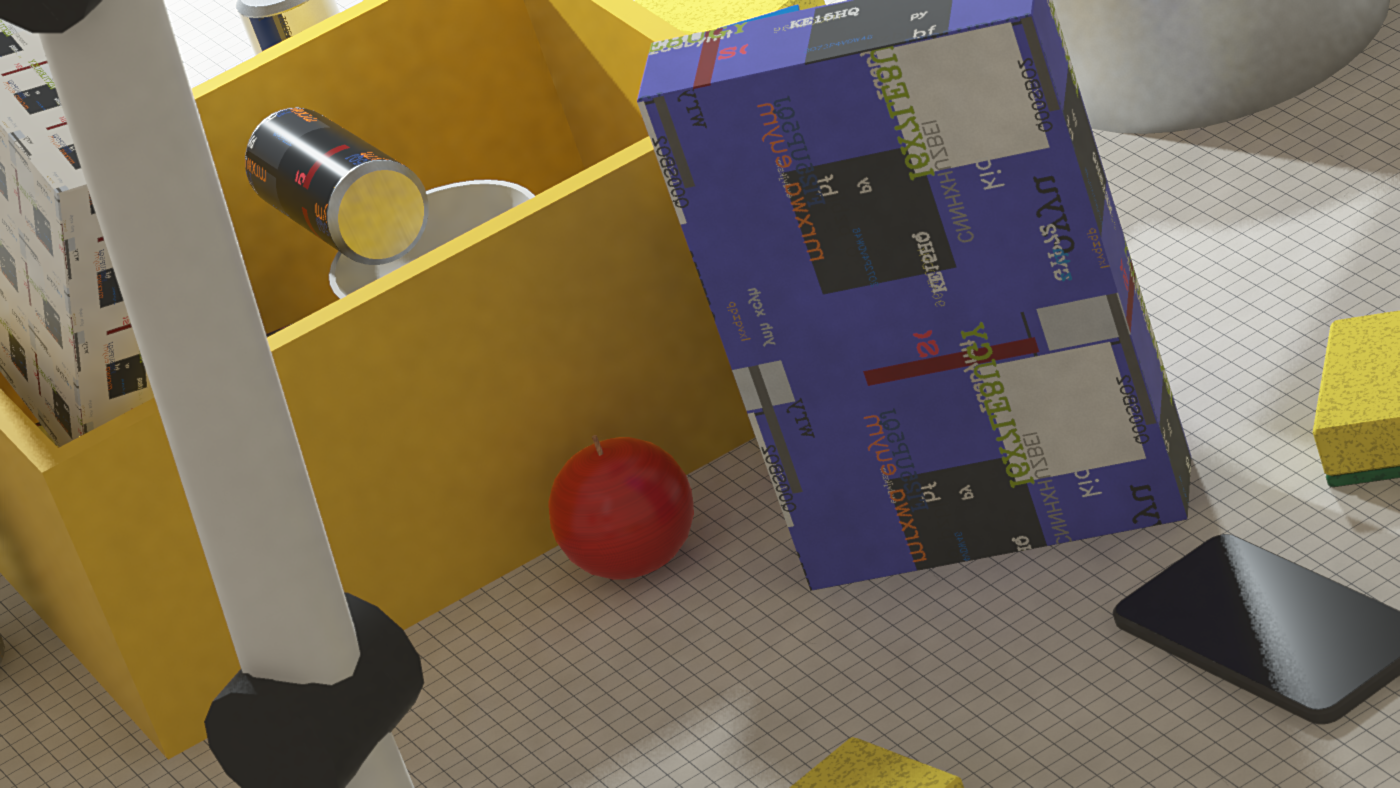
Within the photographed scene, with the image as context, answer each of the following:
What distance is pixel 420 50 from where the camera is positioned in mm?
2767

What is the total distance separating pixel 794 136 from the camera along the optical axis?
7.648ft

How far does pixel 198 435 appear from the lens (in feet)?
6.90

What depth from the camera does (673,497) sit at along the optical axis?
8.181 feet

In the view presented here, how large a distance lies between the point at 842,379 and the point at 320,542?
0.34 m

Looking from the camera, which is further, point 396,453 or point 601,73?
point 601,73

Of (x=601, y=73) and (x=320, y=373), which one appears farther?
(x=601, y=73)

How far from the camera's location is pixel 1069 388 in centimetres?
238.7

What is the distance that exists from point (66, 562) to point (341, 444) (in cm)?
14.3

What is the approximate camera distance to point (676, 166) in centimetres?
234.6

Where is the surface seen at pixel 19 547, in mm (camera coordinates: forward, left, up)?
(2609, 339, -77)

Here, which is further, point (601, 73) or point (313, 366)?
point (601, 73)

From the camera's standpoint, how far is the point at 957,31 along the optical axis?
2293 millimetres

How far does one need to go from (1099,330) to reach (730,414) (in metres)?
0.28

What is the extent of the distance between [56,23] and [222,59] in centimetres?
118.0

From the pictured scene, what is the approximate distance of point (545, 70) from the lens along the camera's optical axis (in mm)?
2805

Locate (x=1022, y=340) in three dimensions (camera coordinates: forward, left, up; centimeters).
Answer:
(237.6, -14.7, 2.4)
